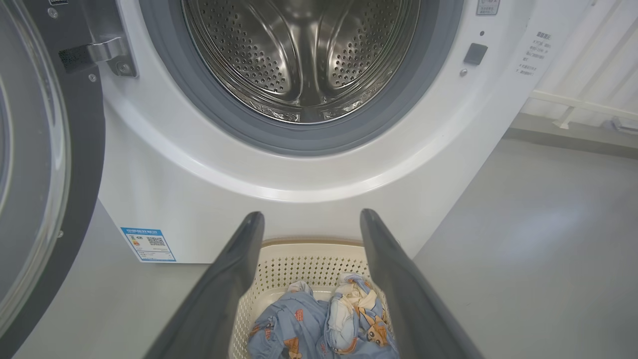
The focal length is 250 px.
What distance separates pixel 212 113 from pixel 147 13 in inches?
4.69

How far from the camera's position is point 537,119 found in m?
1.340

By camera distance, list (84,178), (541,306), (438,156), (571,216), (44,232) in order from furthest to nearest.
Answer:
1. (571,216)
2. (541,306)
3. (438,156)
4. (84,178)
5. (44,232)

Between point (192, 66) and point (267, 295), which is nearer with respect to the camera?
point (192, 66)

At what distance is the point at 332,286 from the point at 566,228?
86.3 centimetres

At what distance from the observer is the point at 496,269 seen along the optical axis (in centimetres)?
61.9

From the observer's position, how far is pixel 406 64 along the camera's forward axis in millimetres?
312

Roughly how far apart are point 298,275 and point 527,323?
52.0 cm

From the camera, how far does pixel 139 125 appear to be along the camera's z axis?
0.298 m

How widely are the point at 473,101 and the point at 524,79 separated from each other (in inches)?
2.42

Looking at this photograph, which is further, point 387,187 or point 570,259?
point 570,259

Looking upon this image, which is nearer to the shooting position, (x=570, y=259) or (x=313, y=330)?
(x=313, y=330)

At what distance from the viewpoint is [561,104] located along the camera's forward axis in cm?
125.6

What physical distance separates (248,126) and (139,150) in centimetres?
14.2

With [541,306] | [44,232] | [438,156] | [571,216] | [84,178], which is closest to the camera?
[44,232]

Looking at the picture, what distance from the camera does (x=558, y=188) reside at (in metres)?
0.975

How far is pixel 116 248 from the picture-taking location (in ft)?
1.666

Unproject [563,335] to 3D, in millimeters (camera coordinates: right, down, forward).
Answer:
(548, 359, 501)

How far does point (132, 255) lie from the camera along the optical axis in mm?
503

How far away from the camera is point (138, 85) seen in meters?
0.278

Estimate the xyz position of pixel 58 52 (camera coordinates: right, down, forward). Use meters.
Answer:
(-0.210, -0.099, 0.185)

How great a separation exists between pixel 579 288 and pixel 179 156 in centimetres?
98.4

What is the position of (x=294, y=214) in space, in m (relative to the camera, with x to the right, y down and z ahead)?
(-0.038, 0.070, 0.418)
